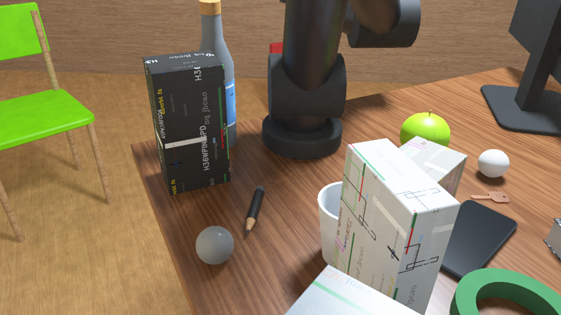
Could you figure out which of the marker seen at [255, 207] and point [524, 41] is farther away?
Point [524, 41]
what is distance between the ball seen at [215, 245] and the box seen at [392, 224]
219 mm
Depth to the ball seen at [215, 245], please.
437 mm
